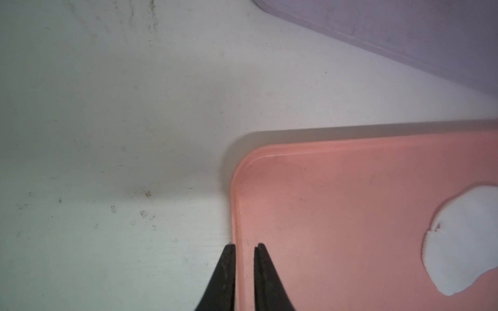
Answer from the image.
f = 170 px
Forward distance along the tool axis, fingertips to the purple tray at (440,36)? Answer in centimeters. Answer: 13.8
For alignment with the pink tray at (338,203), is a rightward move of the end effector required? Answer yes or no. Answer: Yes
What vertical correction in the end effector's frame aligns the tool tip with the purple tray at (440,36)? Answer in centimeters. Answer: 10.7 up
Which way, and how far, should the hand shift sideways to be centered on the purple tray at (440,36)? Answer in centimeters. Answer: 18.9 right
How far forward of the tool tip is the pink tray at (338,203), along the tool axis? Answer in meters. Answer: 0.063
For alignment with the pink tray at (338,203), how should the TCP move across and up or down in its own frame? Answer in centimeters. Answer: 8.5 right / 2.4 down
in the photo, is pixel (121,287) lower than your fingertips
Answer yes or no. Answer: Yes
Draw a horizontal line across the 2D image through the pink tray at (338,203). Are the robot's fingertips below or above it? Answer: Below
